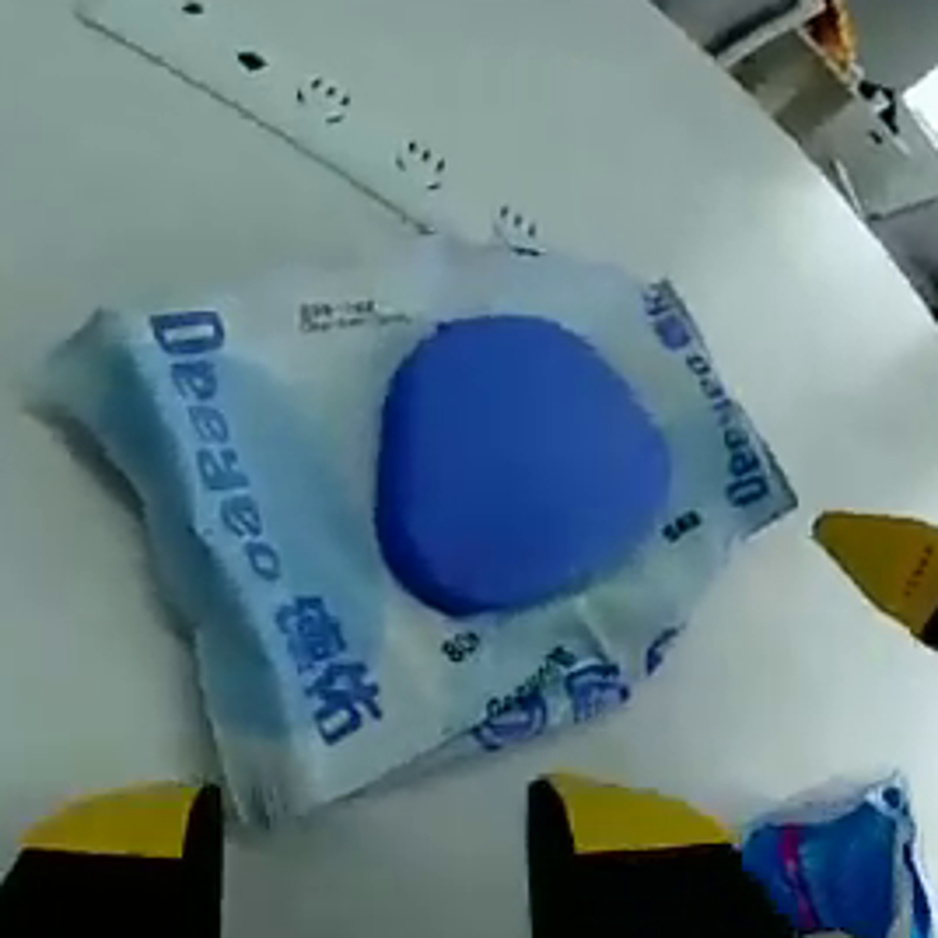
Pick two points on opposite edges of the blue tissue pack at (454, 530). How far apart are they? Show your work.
True size ≈ 14.1 cm
Opposite edges: (330, 274), (552, 731)
Size in the image = √((552 − 330)² + (731 − 274)²) = 508 px
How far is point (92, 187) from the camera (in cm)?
20.3
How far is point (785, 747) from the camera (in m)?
0.271
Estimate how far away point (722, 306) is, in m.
0.407
